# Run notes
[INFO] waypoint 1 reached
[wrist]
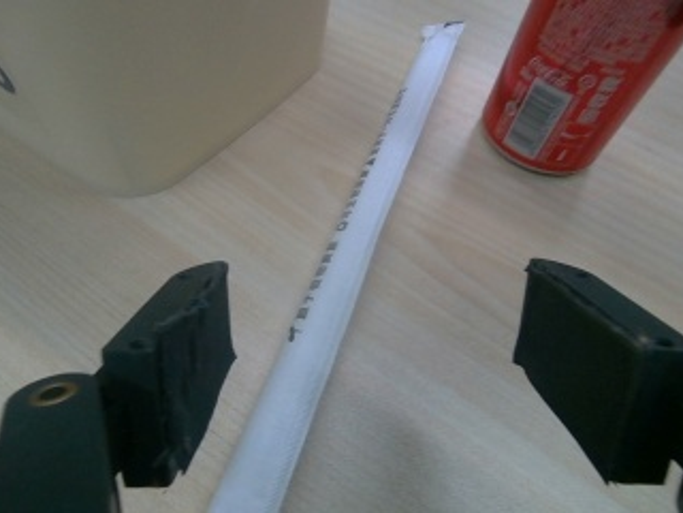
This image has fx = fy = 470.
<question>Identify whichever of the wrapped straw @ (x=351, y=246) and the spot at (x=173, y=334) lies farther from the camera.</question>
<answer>wrapped straw @ (x=351, y=246)</answer>
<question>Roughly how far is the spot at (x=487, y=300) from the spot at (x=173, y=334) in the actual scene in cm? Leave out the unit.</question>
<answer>13.0</answer>
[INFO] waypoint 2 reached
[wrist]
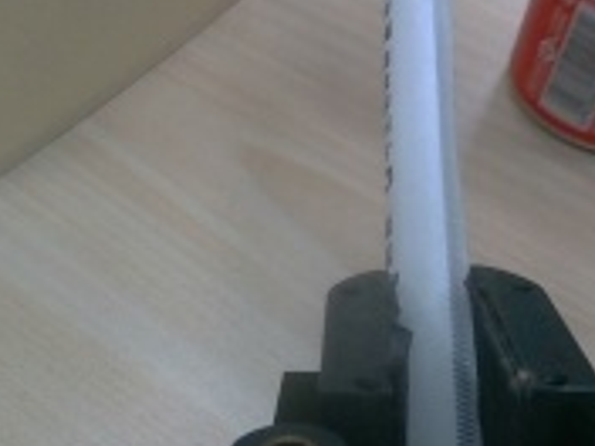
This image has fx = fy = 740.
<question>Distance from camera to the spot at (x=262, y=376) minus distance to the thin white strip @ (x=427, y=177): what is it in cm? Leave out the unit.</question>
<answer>4.8</answer>
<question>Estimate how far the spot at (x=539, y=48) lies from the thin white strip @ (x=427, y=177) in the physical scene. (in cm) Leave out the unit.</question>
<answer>10.4</answer>
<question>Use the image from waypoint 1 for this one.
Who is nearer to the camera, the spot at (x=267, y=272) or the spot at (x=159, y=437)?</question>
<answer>spot at (x=159, y=437)</answer>
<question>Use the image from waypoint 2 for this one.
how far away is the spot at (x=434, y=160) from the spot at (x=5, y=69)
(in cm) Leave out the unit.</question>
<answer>10.8</answer>
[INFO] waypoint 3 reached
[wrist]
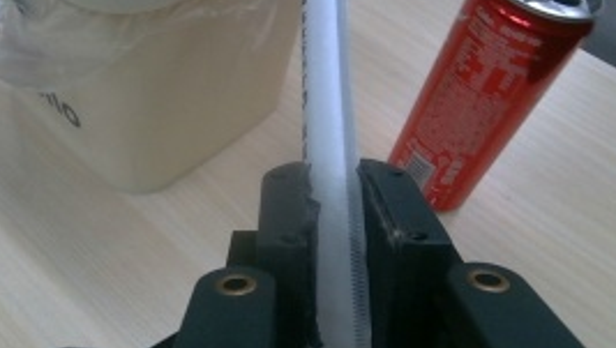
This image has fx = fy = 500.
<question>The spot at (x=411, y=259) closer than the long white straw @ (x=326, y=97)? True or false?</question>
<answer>True</answer>
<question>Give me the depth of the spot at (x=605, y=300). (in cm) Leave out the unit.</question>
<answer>30.8</answer>
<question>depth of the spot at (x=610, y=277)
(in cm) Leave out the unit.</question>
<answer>31.9</answer>
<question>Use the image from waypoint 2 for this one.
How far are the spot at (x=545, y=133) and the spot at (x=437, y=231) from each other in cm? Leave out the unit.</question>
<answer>12.1</answer>
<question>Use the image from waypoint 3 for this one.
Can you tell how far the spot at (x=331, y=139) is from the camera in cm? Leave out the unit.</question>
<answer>10.3</answer>
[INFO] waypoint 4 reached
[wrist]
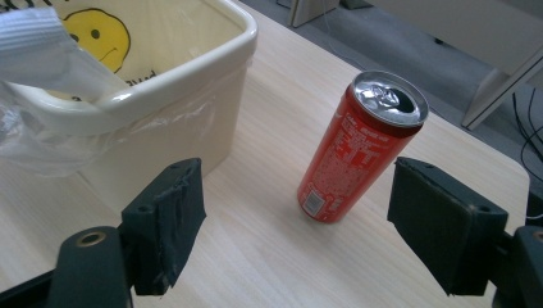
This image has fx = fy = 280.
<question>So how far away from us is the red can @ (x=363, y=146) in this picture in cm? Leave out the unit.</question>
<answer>19.0</answer>
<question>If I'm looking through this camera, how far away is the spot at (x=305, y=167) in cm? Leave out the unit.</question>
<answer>32.3</answer>
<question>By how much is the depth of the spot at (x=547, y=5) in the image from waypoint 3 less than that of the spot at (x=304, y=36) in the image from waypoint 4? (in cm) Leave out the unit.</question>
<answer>153.3</answer>
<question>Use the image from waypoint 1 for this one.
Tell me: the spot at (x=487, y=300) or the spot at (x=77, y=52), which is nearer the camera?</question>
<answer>spot at (x=77, y=52)</answer>
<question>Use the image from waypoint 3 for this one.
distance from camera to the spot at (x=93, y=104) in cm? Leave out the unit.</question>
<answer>23.3</answer>
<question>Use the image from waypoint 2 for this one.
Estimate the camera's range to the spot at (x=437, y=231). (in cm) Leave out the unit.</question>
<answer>10.2</answer>
